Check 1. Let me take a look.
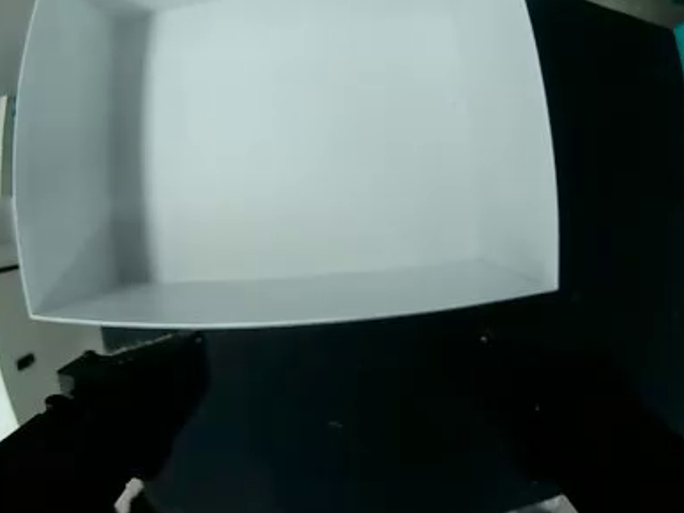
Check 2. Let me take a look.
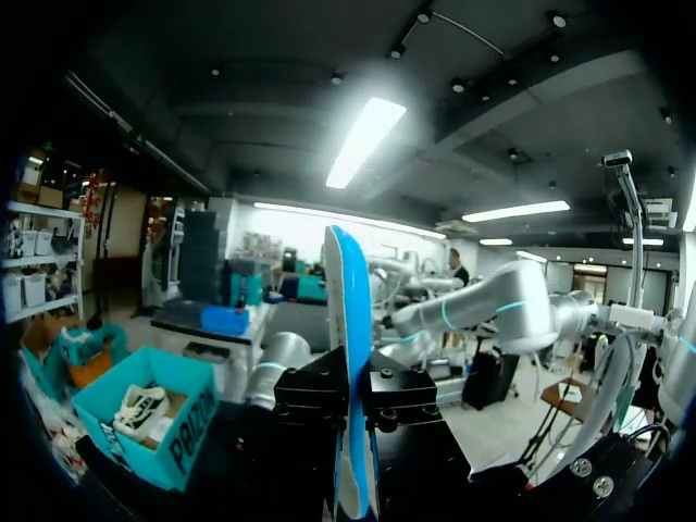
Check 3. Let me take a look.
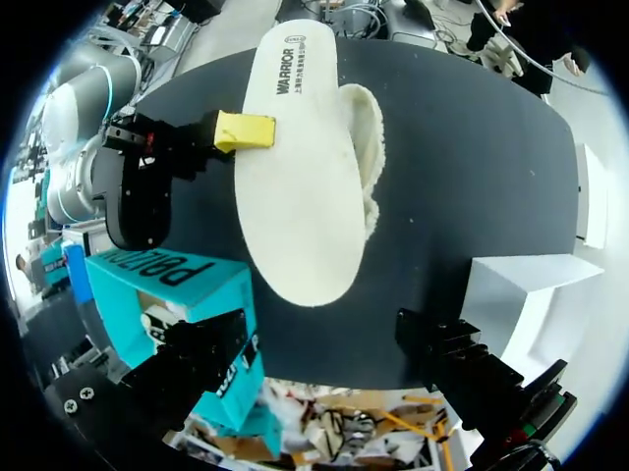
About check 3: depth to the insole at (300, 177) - 12.8 centimetres
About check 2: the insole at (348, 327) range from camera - 9.5 centimetres
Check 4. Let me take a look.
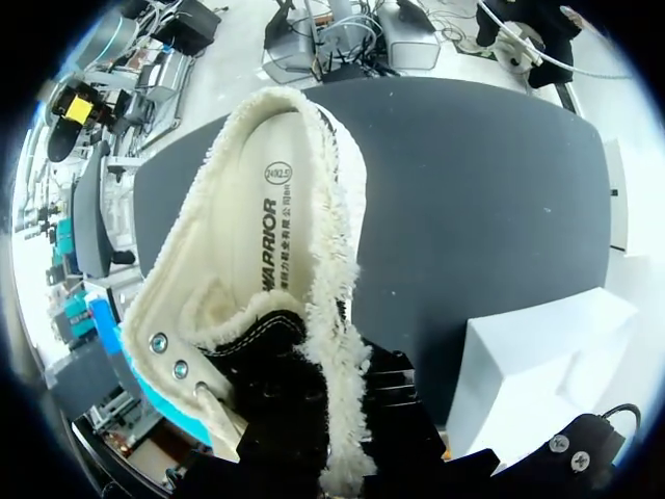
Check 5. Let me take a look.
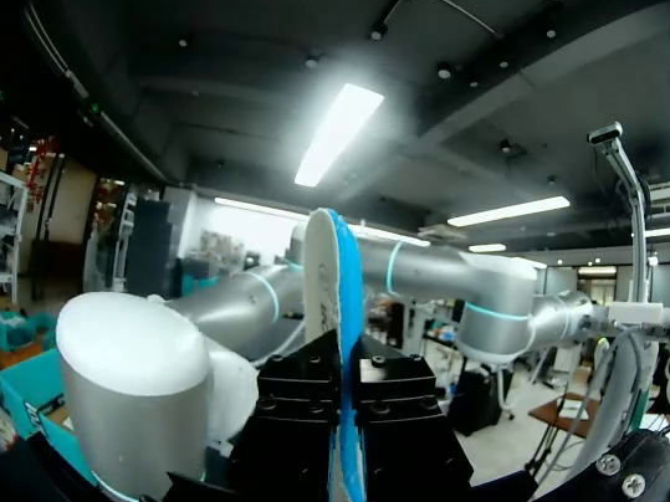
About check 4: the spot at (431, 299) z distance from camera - 29.5 centimetres
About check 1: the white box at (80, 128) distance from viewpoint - 27.2 centimetres
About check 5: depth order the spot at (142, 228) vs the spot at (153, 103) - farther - The spot at (153, 103)
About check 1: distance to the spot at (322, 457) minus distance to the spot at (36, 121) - 17.2 centimetres
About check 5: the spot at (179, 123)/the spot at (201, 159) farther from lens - The spot at (201, 159)
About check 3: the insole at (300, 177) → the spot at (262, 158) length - 2.9 centimetres
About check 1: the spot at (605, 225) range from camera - 35.0 centimetres
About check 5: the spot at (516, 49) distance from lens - 110.0 centimetres
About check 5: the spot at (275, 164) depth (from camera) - 424.9 centimetres
